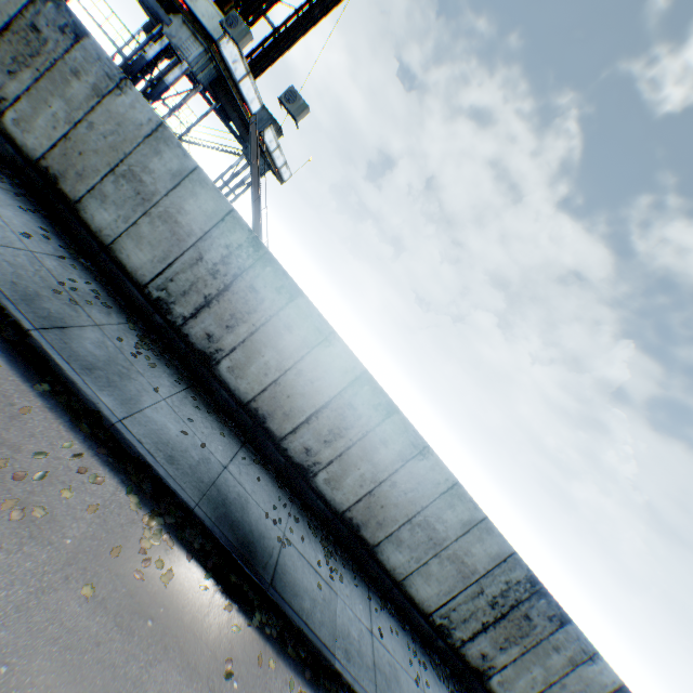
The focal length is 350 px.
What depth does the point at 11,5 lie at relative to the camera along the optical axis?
760 centimetres

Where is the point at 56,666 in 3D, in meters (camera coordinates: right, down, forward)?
(-2.70, 2.98, 3.23)

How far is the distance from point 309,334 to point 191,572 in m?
5.06

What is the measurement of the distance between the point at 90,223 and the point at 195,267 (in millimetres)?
2607

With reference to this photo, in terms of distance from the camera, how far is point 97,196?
26.3 ft

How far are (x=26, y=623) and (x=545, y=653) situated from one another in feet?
38.2

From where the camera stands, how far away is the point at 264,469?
8.41 meters

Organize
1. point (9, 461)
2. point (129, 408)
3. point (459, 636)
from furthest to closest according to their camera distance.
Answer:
point (459, 636), point (129, 408), point (9, 461)

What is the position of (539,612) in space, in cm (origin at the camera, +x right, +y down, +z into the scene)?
(508, 699, 911)

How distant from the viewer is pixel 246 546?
609 centimetres

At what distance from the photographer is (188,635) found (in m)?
4.43

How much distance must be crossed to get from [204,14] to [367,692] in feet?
63.4

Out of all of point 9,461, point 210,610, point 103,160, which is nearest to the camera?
point 9,461

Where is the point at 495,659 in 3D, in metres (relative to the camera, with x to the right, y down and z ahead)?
(3.98, 8.38, 9.26)

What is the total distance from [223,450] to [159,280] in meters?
4.27

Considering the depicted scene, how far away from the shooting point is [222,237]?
319 inches

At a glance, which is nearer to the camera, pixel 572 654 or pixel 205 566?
pixel 205 566

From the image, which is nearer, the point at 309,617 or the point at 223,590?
the point at 223,590

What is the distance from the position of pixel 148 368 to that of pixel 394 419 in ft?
18.5

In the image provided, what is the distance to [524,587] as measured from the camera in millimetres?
9031

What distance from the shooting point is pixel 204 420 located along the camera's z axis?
765cm

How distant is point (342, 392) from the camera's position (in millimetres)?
8492

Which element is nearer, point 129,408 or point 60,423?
point 60,423
